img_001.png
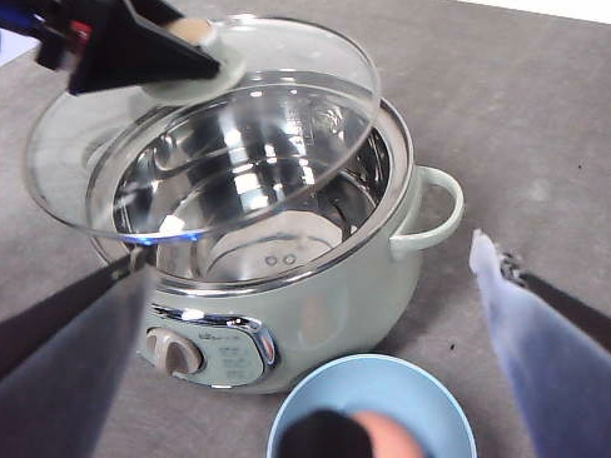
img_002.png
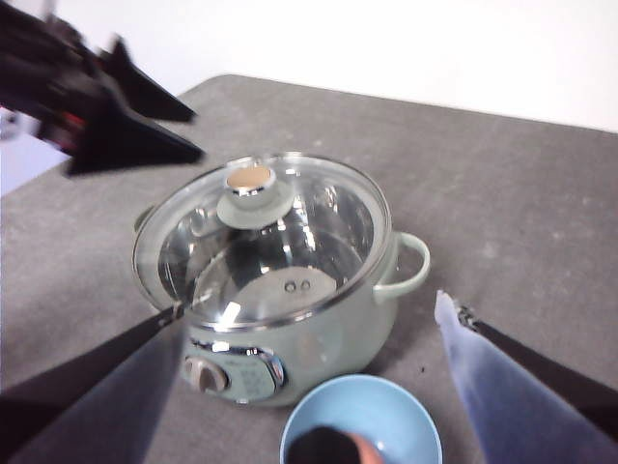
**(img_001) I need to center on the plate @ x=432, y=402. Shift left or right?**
right

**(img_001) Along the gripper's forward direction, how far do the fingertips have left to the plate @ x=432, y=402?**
163 millimetres

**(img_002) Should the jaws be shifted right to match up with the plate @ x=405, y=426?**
yes

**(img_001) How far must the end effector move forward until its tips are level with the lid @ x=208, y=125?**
339 millimetres

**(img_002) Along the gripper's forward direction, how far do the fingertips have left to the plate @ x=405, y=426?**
165 millimetres

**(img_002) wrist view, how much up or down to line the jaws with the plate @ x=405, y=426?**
down 212 millimetres

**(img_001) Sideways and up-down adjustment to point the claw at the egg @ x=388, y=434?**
right 48 millimetres / down 233 millimetres

